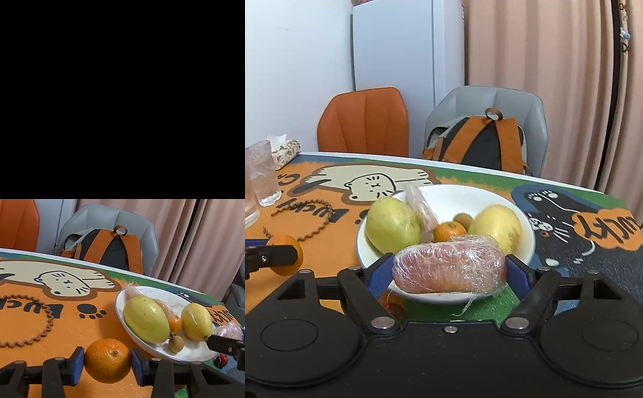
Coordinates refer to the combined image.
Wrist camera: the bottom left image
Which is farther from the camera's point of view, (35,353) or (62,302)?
(62,302)

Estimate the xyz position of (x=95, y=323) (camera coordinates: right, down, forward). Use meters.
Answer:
(-0.045, 0.041, 0.304)

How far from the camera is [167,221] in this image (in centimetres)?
151.1

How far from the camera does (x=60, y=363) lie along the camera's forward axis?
0.328 feet

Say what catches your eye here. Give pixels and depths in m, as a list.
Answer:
- red lychee (221, 360): 0.290 m
- brown wavy hairband (11, 323): 0.239 m
- white bowl (189, 355): 0.287 m

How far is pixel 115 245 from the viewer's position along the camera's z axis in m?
0.783

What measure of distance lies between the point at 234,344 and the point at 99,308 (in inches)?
9.67

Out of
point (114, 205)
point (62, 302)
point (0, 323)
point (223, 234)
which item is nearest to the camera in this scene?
point (0, 323)

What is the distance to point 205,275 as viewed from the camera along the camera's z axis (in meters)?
1.808

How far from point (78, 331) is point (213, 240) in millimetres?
1758

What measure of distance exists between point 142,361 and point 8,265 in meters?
0.416

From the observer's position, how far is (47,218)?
3.113 ft

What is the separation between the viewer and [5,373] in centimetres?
7.6

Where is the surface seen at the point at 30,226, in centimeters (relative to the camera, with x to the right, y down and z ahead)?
(-48.4, -39.7, 84.2)

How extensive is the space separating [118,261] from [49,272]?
15.36 inches

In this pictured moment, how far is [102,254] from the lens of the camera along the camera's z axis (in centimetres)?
74.0

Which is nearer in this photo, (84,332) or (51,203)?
(84,332)

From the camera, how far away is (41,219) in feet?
3.088
